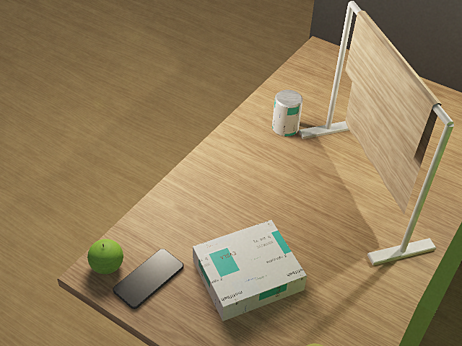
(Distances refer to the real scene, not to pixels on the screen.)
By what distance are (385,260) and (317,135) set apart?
434mm

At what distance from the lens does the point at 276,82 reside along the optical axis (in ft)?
6.07

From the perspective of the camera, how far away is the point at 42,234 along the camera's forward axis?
2.22 metres

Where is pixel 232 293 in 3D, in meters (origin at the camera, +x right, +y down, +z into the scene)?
(0.004, 0.249, 1.266)

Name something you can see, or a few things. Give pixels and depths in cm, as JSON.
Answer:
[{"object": "box", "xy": [248, 269], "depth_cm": 130.8}, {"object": "can", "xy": [286, 112], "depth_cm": 161.9}]

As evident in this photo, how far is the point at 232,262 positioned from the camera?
1.32 metres

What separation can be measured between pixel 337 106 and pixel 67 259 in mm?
1075

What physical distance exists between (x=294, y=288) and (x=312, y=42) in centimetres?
96.6

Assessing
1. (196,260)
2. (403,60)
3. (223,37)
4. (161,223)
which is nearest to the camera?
(403,60)

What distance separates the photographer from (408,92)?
1234mm

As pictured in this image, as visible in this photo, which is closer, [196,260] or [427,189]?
[427,189]

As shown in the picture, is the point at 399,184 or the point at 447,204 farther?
the point at 447,204

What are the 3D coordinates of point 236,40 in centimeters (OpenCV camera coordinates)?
(2.7, -66.8, 310.4)

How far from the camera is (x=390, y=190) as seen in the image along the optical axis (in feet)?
4.74

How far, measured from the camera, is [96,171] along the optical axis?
8.034 feet

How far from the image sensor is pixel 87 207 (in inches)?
91.24

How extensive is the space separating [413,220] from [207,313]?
0.48 metres

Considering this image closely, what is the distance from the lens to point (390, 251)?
1406mm
